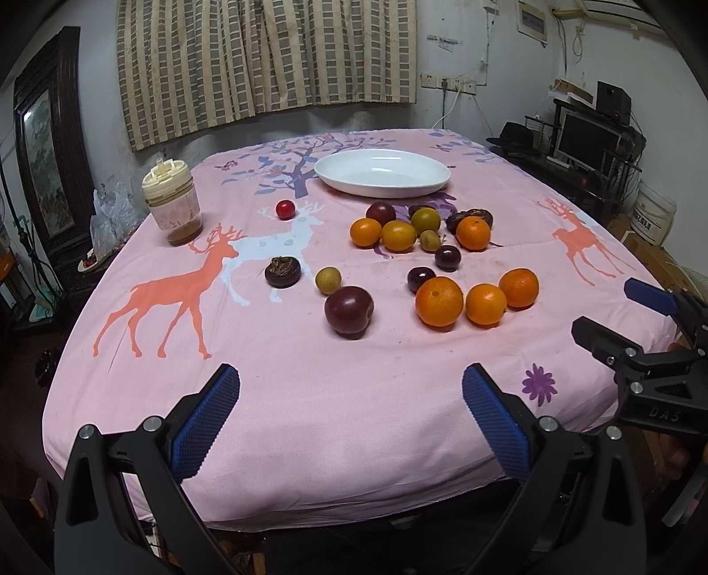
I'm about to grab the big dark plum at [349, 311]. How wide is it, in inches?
1.6
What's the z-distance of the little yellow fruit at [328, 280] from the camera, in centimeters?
25.8
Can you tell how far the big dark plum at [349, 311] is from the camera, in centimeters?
21.3
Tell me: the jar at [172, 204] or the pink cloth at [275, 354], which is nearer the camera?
pink cloth
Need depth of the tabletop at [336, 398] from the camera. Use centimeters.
17.9
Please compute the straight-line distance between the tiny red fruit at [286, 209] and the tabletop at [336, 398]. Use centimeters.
29.5
